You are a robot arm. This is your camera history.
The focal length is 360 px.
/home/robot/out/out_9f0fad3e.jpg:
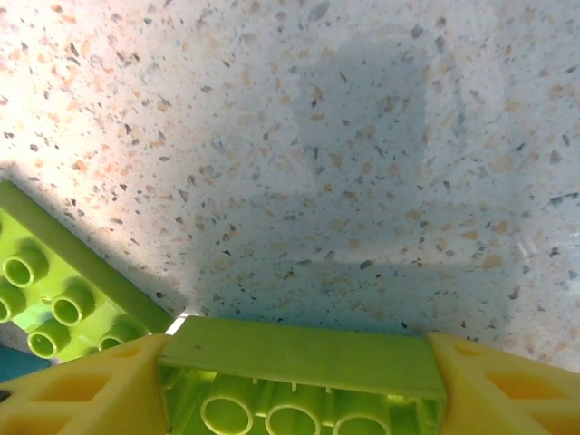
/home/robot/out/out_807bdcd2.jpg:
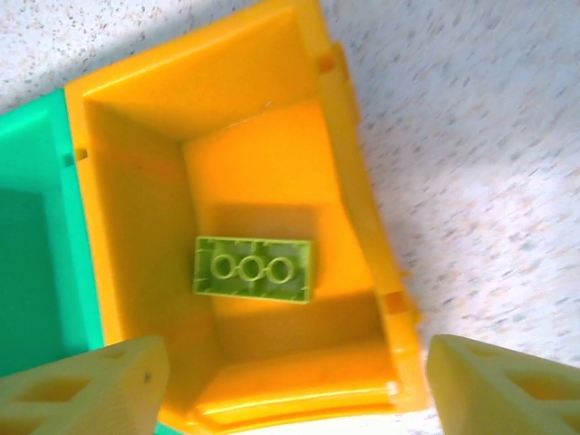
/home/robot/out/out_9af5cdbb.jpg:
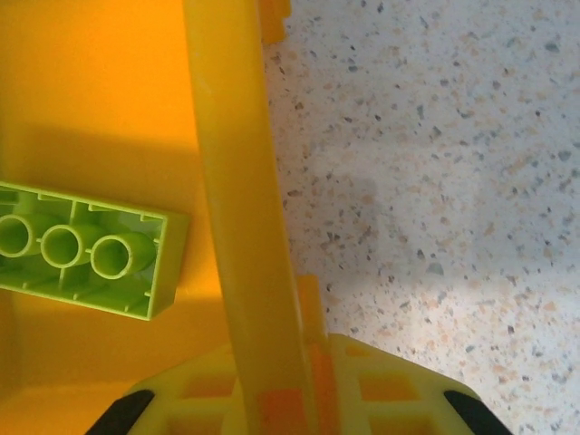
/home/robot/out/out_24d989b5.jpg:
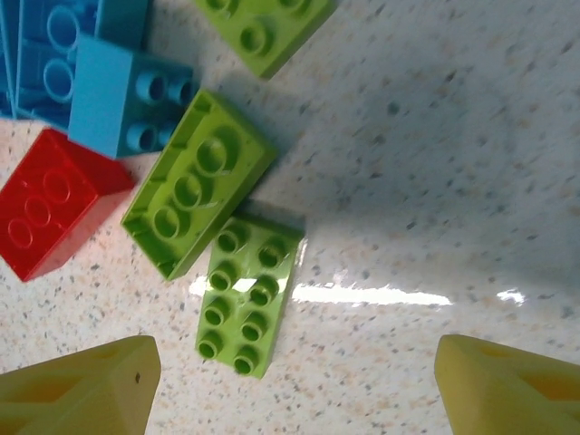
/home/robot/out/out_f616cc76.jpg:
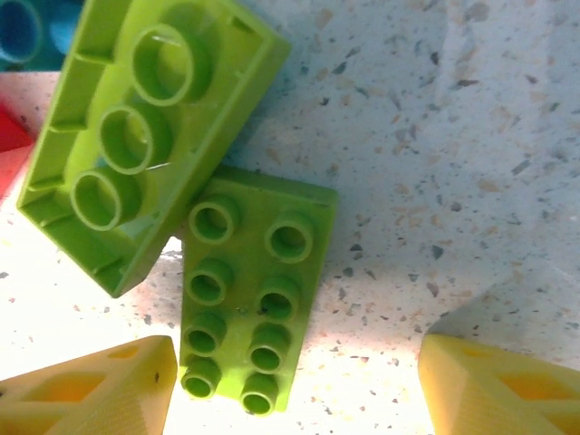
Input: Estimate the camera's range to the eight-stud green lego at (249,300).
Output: ~84mm
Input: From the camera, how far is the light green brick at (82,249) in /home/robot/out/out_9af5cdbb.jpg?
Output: ~110mm
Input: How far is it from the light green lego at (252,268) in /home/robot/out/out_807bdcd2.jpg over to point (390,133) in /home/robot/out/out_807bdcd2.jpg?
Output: ~107mm
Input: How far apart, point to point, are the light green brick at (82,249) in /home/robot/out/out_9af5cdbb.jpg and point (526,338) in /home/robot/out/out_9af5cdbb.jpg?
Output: ~148mm
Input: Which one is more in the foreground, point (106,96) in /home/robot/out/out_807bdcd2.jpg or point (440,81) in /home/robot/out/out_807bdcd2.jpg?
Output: Point (106,96) in /home/robot/out/out_807bdcd2.jpg
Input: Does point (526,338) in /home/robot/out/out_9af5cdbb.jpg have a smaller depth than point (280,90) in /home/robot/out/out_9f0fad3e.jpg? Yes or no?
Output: No
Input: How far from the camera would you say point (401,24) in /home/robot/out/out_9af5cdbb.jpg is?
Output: ~119mm
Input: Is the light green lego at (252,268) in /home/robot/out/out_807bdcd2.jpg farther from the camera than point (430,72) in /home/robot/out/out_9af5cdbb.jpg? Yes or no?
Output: Yes
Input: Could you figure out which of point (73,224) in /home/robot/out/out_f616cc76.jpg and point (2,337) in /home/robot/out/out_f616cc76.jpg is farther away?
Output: Point (2,337) in /home/robot/out/out_f616cc76.jpg
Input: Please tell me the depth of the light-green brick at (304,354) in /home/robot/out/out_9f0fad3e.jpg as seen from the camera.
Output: ~80mm
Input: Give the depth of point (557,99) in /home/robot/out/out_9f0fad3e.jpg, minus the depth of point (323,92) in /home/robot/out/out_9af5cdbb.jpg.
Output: -51mm
